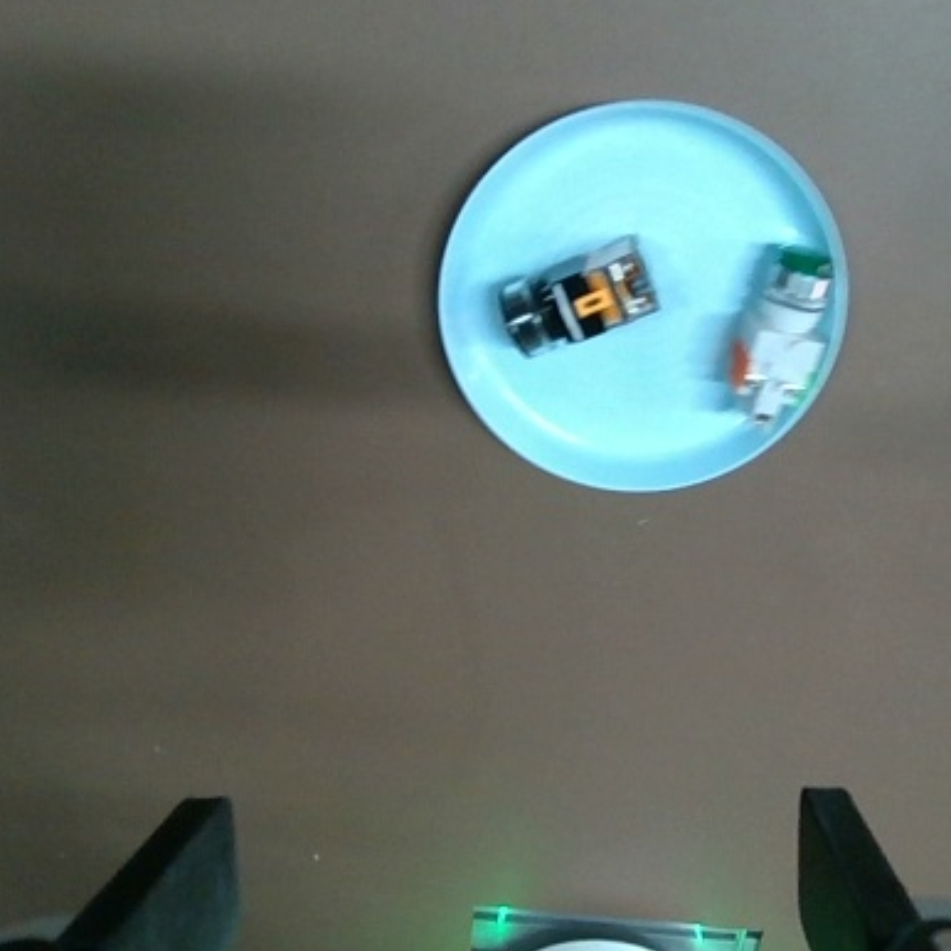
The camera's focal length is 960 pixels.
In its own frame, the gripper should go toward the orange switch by 11mm right and 104mm up.
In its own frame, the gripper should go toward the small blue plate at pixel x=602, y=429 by 18mm right and 45mm up.
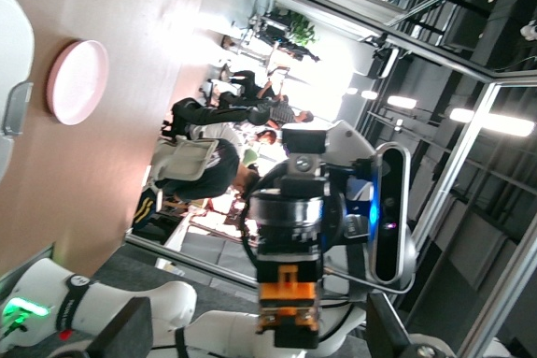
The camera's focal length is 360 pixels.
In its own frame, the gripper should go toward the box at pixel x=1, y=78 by 281mm left and 134mm up.
